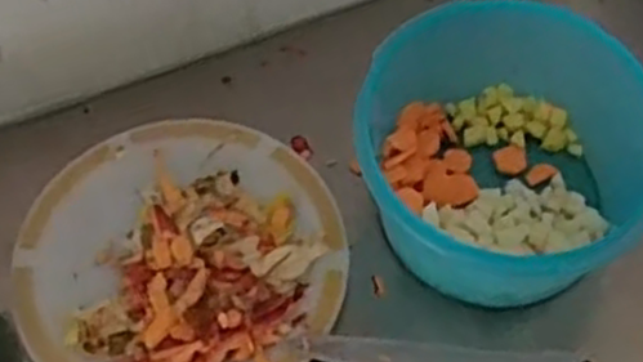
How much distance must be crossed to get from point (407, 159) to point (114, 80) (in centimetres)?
22.6

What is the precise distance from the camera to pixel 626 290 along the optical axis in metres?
0.666

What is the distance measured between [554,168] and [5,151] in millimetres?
398

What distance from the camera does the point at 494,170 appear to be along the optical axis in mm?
709

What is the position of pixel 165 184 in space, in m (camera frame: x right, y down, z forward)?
(-0.109, 0.003, 0.698)

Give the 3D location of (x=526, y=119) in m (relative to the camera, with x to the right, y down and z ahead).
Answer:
(0.152, -0.046, 0.714)

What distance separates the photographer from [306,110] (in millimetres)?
743

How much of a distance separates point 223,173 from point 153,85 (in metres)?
0.100

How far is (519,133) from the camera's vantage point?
28.17 inches

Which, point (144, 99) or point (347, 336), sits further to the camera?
point (144, 99)

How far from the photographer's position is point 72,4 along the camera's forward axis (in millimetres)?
662

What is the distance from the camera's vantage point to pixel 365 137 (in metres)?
0.607

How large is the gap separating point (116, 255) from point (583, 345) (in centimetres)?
32.3

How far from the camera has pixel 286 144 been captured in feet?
2.348

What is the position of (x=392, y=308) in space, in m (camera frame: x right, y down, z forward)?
(0.049, 0.088, 0.669)

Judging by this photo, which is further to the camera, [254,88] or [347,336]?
[254,88]

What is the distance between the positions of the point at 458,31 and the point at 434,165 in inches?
3.89

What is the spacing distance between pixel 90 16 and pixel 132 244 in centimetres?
15.7

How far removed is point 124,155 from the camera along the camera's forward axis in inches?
27.82

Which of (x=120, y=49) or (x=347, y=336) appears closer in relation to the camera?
(x=347, y=336)

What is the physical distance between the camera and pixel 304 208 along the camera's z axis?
0.686 meters
